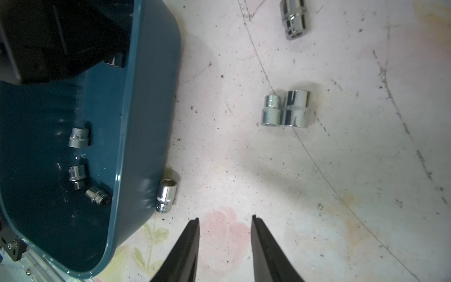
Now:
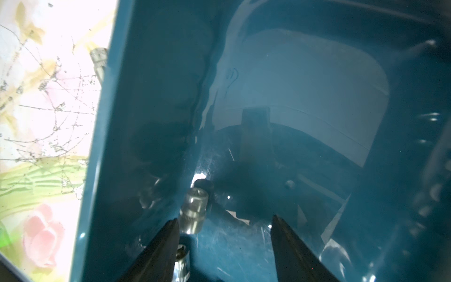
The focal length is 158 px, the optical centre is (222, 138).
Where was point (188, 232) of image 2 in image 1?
[73, 145]
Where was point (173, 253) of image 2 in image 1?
on the gripper
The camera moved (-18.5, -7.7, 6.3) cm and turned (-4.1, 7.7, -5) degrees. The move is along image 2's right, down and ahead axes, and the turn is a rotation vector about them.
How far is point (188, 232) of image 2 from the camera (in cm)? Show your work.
Same point in image 1: (73, 145)
Lens distortion: small, but non-square pixels can throw off triangulation
Depth ~ 10.3 cm
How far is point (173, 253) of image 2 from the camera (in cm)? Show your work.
Same point in image 1: it moves with the camera, so can't triangulate
Depth ~ 8.7 cm
